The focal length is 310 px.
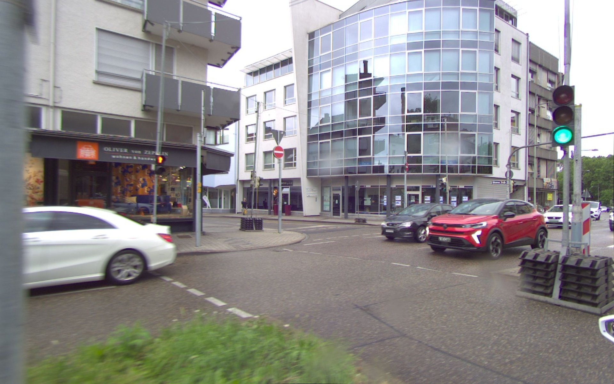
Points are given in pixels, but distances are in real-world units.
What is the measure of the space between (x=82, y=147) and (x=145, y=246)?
5170 mm

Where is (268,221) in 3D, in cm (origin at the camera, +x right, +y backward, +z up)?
(-284, -2191, -183)

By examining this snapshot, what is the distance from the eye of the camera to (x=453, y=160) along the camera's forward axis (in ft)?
77.9

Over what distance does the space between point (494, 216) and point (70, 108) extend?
537 inches

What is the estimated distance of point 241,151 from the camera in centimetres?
3492

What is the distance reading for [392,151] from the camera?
80.5ft

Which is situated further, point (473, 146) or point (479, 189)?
point (479, 189)

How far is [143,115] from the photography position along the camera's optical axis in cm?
1179

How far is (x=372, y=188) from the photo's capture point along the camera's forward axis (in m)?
28.0

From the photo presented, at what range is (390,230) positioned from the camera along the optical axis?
40.2 feet

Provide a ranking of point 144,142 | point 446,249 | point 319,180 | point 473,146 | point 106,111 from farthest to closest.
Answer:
point 319,180
point 473,146
point 106,111
point 144,142
point 446,249

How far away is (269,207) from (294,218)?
20.9ft

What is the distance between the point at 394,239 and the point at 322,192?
18.1 meters

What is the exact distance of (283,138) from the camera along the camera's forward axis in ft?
101

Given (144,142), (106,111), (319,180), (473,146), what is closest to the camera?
(144,142)

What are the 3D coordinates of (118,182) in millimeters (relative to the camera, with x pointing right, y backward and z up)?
(-8297, -13697, 473)

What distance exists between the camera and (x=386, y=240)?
11719 mm

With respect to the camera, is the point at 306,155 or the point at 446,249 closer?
the point at 446,249

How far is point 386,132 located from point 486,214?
17029 millimetres

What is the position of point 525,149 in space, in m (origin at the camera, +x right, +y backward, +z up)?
(20.16, -29.33, 3.98)

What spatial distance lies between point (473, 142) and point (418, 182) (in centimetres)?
479

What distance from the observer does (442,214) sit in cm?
903

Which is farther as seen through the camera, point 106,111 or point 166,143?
point 106,111
